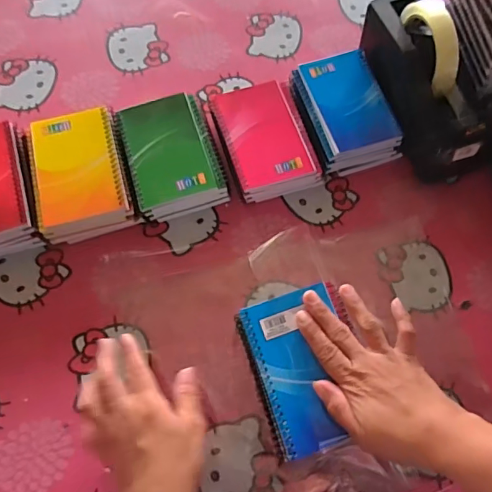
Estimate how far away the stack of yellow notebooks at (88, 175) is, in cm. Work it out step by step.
Endpoints: (64, 114), (93, 237)
Physical size ≈ 13.6 cm
Size in pixels = √((93 - 64)² + (237 - 114)²) = 126 px
Focal length ≈ 470 px
Depth = focal length · physical size / size in pixels = 470 · 13.6 / 126 = 50.7 cm
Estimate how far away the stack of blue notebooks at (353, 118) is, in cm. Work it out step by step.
Endpoints: (323, 58), (371, 165)
Physical size ≈ 13.8 cm
Size in pixels = √((371 - 323)² + (165 - 58)²) = 117 px
Depth = focal length · physical size / size in pixels = 470 · 13.8 / 117 = 55.4 cm
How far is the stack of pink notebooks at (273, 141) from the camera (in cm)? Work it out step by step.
Endpoints: (247, 88), (286, 194)
Physical size ≈ 13.0 cm
Size in pixels = √((286 - 247)² + (194 - 88)²) = 113 px
Depth = focal length · physical size / size in pixels = 470 · 13.0 / 113 = 54.1 cm
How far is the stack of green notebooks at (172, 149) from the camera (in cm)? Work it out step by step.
Endpoints: (155, 99), (187, 213)
Physical size ≈ 13.2 cm
Size in pixels = √((187 - 155)² + (213 - 99)²) = 118 px
Depth = focal length · physical size / size in pixels = 470 · 13.2 / 118 = 52.6 cm
